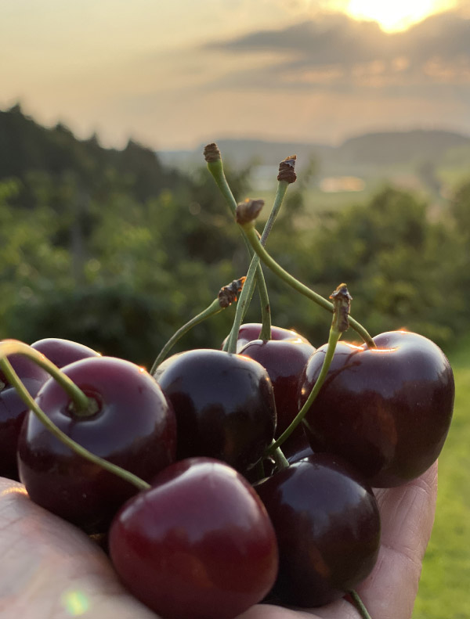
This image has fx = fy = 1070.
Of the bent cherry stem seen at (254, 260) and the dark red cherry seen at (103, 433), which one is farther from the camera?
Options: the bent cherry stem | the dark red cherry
the bent cherry stem
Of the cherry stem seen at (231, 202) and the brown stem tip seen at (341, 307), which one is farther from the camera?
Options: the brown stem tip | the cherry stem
the cherry stem
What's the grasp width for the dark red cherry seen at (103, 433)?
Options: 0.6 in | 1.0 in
1.0 in
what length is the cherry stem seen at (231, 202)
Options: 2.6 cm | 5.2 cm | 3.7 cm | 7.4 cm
3.7 cm
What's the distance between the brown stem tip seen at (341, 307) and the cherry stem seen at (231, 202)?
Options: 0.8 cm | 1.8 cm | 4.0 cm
4.0 cm
